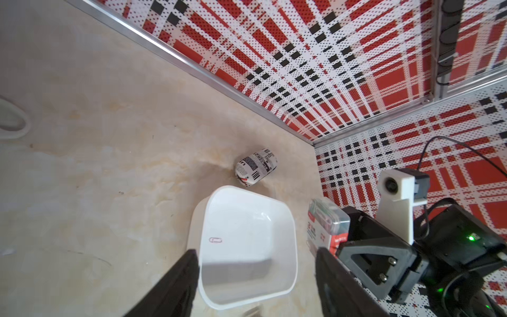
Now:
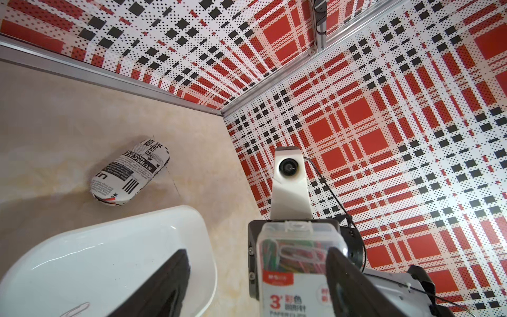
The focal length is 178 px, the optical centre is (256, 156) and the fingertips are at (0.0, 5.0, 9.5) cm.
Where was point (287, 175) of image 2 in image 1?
[390, 191]
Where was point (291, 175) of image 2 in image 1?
[394, 191]
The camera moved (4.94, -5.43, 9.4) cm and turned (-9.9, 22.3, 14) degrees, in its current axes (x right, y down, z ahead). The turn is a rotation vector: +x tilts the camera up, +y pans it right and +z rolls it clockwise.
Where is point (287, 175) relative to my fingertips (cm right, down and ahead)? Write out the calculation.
Same point in image 1: (390, 191)
Lens distortion: small
Without the rotation = (390, 191) rotated by (9.9, -22.3, -14) degrees = (303, 137)
Disparity in y = 137 - 175 = -38 px
Pixels from centre = 137 - 156 = -19 px
Depth = (focal length × move down - pixels from centre × move ahead) / disparity = (178 × (-5.43) - (-19) × 9.4) / (-38) = (-966.54 - (-178.6)) / (-38) = -787.94 / (-38) = 20.7 cm
Right of the camera = (x - centre x) × depth / focal length = (287 - 256) × 20.7 / 178 = 3.6 cm
Down from the camera = (y - centre y) × depth / focal length = (175 - 156) × 20.7 / 178 = 2.2 cm
Offset = (right, down, depth) - fingertips = (3.6, 2.2, 20.7) - (0.0, 5.0, 9.5) = (3.6, -2.8, 11.2) cm
Is that point where the fingertips would close? no
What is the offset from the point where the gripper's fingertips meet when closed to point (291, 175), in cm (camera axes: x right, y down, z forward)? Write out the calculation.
Same point in image 1: (394, 191)
Lens distortion: small
Without the rotation = (394, 191) rotated by (9.9, -22.3, -14) degrees = (305, 136)
Disparity in y = 136 - 175 = -39 px
Pixels from centre = 136 - 156 = -20 px
Depth = (focal length × move down - pixels from centre × move ahead) / disparity = (178 × (-5.43) - (-20) × 9.4) / (-39) = (-966.54 - (-188)) / (-39) = -778.54 / (-39) = 20.0 cm
Right of the camera ≈ 4.0 cm
Down from the camera ≈ 1.9 cm
Offset = (right, down, depth) - fingertips = (4.0, 1.9, 20.0) - (0.0, 5.0, 9.5) = (4.0, -3.1, 10.5) cm
Is that point where the fingertips would close? no
